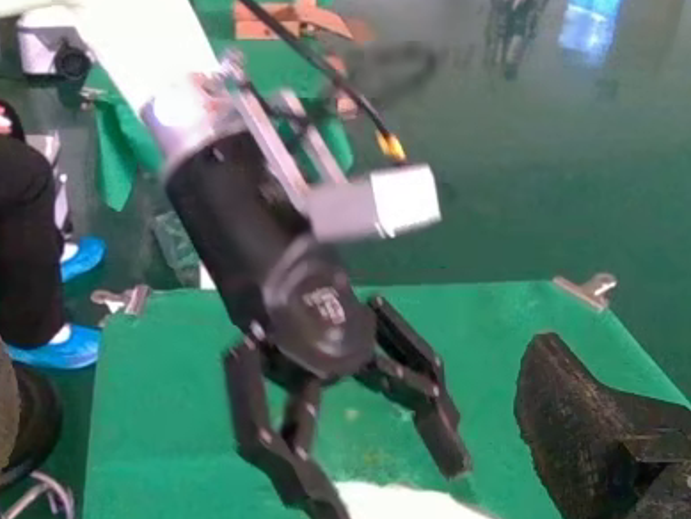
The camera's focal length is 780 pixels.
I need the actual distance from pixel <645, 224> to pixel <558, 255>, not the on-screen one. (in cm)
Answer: 39.2 cm
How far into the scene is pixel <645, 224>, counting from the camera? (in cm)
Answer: 269.1 cm
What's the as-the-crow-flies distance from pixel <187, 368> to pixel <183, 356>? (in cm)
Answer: 2.3 cm
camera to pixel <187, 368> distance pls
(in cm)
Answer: 78.7 cm
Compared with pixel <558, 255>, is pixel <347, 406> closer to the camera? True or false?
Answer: true
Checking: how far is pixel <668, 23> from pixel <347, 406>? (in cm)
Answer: 418.4 cm
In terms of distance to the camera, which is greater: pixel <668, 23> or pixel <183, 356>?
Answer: pixel <668, 23>
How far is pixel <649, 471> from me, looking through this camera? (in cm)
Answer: 11.3 cm
